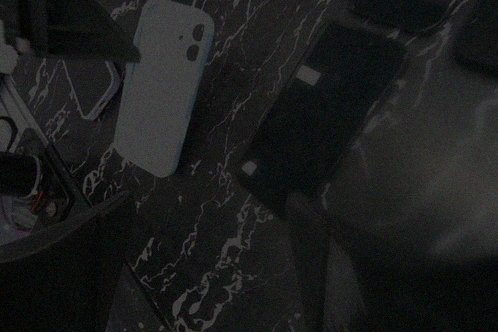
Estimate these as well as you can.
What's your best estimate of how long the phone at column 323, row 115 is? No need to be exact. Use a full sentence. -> The actual length of the phone at column 323, row 115 is close to 0.15 meters.
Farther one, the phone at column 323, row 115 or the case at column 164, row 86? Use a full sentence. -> Given the phone at column 323, row 115 and the case at column 164, row 86, the farther one from the lens is the case.
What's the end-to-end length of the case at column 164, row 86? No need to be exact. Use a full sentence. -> The estimated length of the case at column 164, row 86 is 0.15 meters.
